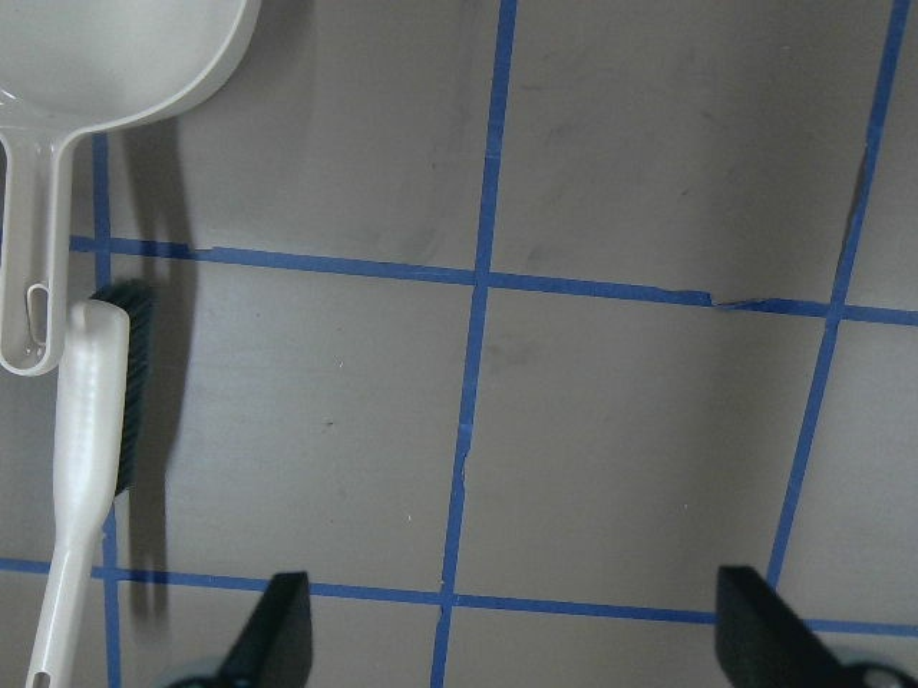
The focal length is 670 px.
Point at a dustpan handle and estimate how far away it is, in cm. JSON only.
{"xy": [39, 158], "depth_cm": 34.7}
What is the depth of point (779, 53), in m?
0.404
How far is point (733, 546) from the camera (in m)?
0.481
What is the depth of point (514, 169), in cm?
41.9
